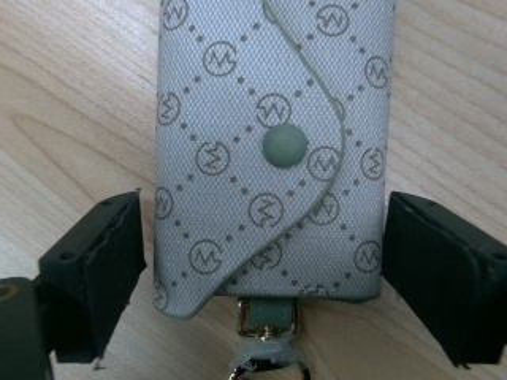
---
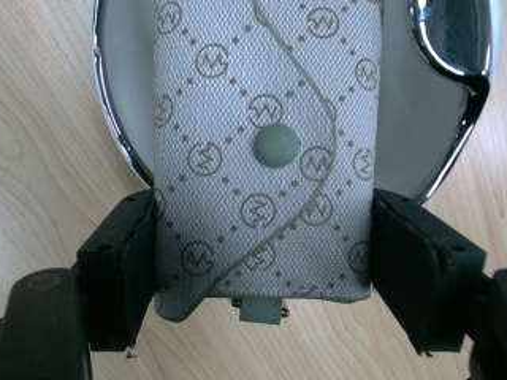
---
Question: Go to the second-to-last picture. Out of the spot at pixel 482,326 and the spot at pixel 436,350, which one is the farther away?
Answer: spot at pixel 436,350

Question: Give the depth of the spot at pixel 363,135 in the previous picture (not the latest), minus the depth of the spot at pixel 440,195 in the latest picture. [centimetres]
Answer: -17.7

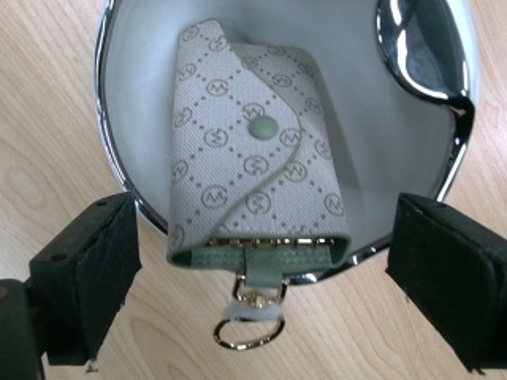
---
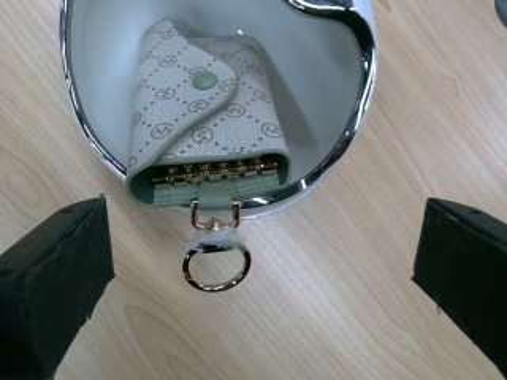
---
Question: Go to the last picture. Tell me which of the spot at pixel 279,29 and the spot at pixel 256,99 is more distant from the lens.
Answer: spot at pixel 279,29

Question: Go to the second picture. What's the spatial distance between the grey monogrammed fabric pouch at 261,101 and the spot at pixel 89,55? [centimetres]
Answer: 12.8

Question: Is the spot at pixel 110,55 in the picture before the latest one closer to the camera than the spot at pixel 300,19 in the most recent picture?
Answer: Yes

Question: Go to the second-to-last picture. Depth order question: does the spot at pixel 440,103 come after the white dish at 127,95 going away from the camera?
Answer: No

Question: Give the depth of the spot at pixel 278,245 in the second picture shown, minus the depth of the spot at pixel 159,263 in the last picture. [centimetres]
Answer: -12.9

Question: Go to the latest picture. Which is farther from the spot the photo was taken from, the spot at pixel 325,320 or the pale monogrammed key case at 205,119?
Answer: spot at pixel 325,320

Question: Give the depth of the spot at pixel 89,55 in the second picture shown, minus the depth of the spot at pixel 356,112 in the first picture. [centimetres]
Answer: 7.6

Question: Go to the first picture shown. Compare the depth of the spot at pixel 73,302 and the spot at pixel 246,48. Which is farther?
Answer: spot at pixel 246,48

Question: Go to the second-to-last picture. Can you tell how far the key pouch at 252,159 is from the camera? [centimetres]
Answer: 11.9

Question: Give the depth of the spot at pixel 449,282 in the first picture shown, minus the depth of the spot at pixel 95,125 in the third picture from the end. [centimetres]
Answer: -10.4

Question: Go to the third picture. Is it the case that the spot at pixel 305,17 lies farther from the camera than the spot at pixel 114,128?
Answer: Yes

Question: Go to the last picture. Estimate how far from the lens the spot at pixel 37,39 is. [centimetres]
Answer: 20.3

